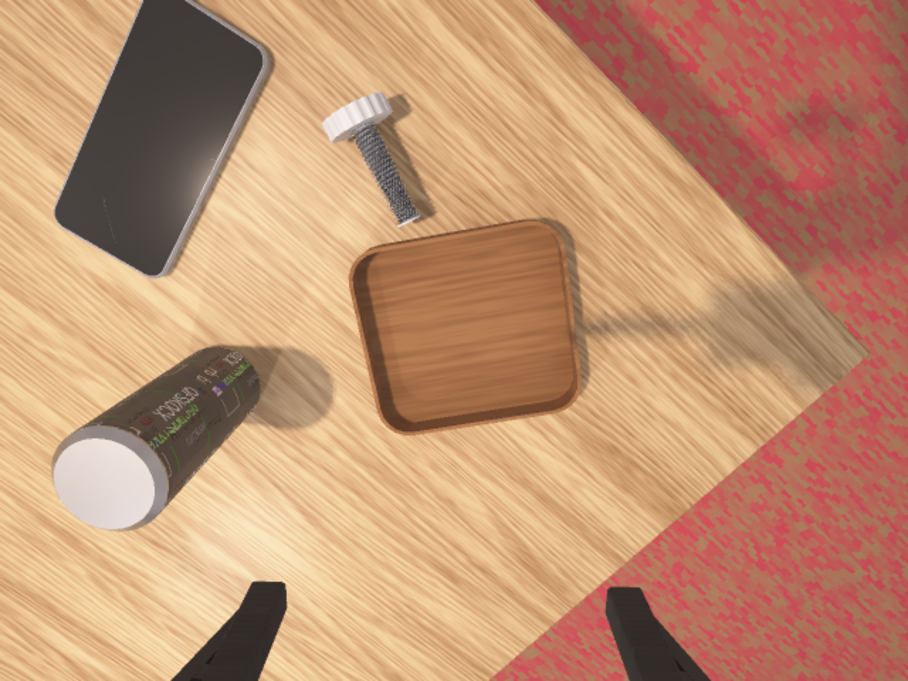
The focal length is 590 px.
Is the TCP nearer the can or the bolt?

The can.

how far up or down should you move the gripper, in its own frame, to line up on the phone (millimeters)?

Up 123 millimeters.

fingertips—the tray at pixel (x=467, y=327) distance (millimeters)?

Roughly 249 millimeters.

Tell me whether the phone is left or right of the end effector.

Left.

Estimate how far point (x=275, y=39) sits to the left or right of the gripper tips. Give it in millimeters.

Left 99 millimeters.

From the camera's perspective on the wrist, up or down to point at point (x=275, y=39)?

Up.

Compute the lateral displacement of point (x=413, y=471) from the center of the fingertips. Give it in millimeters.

Left 26 millimeters.

